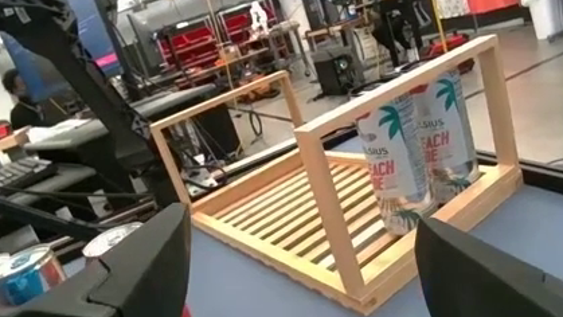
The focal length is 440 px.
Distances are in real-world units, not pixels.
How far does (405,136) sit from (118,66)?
33.59 inches

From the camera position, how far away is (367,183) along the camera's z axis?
24.15 inches

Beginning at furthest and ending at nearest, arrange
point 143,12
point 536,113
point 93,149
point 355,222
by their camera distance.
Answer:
1. point 143,12
2. point 536,113
3. point 93,149
4. point 355,222

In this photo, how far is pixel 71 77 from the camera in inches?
25.17

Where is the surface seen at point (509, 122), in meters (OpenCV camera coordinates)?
(0.238, -0.037, 0.458)

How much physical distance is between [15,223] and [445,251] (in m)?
1.178

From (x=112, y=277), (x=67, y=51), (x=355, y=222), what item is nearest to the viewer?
(x=112, y=277)

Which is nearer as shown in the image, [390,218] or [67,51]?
[390,218]

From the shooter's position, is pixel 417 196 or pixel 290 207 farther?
pixel 290 207

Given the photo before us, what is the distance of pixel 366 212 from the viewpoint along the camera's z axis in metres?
0.533

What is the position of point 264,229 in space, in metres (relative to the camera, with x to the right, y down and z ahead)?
(-0.024, 0.095, 0.589)

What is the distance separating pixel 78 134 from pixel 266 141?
3.579 m

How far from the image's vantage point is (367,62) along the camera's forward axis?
17.320 feet

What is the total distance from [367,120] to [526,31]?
6.414 metres

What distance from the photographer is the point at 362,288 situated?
14.18 inches

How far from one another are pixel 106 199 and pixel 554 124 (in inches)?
112.83

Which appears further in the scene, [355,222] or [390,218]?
[355,222]

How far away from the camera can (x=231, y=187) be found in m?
0.715

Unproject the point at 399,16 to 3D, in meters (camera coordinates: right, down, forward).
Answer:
(1.294, -1.554, 4.819)

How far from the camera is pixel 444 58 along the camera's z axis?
0.393m

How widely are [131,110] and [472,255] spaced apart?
677 mm

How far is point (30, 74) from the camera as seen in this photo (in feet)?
5.037

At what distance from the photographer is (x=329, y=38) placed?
536.7 centimetres
